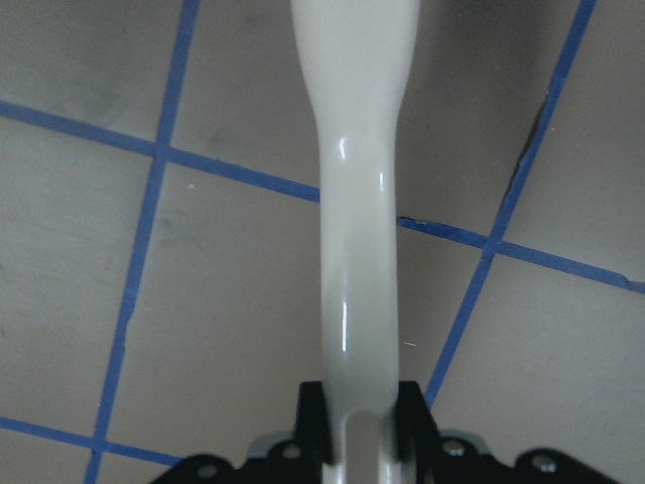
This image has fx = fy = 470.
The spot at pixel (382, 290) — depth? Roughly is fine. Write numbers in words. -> One hundred forty-two millimetres
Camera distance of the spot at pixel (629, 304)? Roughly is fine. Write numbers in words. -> Three hundred forty-eight millimetres
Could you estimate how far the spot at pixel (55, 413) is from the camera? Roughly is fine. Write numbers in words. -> Three hundred fifty-eight millimetres
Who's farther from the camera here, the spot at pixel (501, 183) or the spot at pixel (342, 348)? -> The spot at pixel (501, 183)
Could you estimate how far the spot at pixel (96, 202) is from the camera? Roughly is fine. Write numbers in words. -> Three hundred fifteen millimetres
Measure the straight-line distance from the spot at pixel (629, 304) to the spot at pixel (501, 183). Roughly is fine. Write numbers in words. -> One hundred forty-one millimetres
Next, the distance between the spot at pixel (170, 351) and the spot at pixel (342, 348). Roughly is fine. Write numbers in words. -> Two hundred forty-five millimetres
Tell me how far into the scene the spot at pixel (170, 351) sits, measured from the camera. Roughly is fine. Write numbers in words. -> Three hundred forty-seven millimetres
